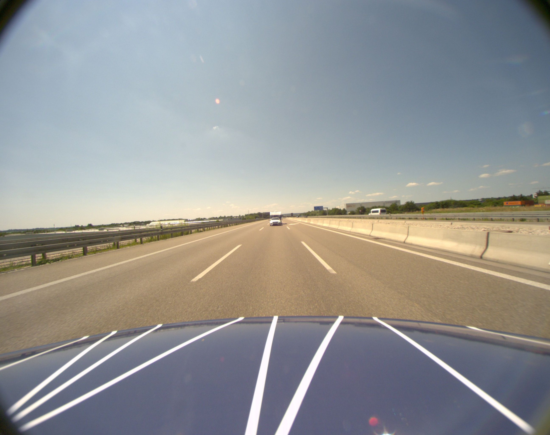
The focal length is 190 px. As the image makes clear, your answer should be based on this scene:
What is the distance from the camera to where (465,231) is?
7971mm

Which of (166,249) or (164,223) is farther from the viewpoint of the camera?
(164,223)

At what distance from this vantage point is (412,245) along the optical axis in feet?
29.0

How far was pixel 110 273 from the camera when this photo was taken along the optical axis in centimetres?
635

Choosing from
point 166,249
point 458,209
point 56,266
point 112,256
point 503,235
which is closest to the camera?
point 503,235

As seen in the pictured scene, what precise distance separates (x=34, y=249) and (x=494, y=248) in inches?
634

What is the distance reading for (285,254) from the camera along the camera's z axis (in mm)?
8357

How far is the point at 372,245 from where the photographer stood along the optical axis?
9869 mm

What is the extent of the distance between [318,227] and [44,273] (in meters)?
22.8

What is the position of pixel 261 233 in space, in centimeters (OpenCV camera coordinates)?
(-140, 137, 1882)

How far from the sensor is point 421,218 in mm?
33954

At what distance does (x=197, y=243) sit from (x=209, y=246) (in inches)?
91.9

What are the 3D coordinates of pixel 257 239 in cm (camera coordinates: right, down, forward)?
(-138, 145, 1447)

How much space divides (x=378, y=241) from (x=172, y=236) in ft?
54.8

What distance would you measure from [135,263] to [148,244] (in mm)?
7144

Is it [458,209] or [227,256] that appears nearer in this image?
[227,256]

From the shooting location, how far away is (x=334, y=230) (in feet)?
64.6

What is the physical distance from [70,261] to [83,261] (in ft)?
2.99

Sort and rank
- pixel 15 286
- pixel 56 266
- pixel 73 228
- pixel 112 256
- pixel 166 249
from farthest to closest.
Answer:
pixel 73 228 → pixel 166 249 → pixel 112 256 → pixel 56 266 → pixel 15 286

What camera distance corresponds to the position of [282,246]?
1031 centimetres

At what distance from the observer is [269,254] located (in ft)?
27.7

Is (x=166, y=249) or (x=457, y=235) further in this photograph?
(x=166, y=249)

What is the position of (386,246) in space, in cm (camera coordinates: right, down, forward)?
(535, 128, 933)
